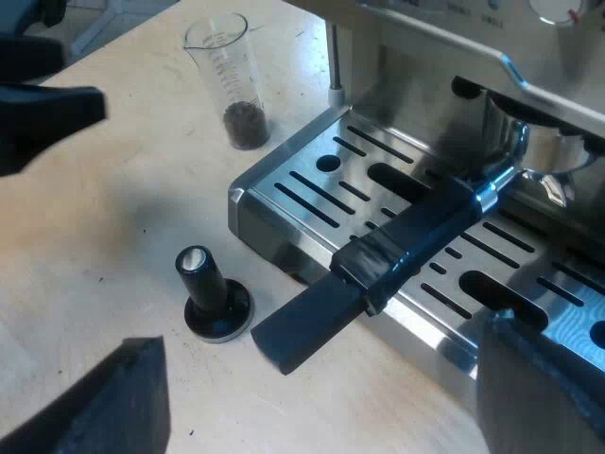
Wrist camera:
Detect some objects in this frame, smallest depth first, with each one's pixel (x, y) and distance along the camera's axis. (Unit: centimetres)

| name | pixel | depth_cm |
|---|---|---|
| silver espresso machine | [510, 94] | 19.7 |
| black coffee tamper | [217, 309] | 41.1 |
| clear measuring beaker | [219, 46] | 45.0 |

